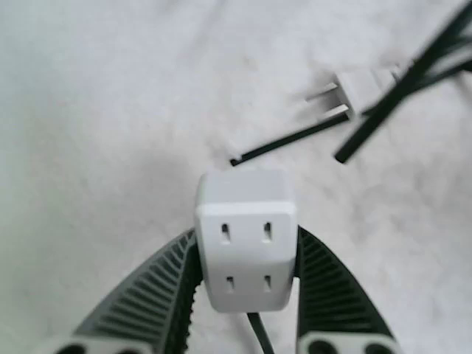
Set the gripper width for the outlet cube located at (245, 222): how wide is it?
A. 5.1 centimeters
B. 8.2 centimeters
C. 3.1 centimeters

C. 3.1 centimeters

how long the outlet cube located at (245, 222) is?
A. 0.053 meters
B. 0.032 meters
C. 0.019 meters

A. 0.053 meters

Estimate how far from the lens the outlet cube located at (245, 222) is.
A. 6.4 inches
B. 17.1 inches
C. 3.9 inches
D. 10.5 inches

C. 3.9 inches

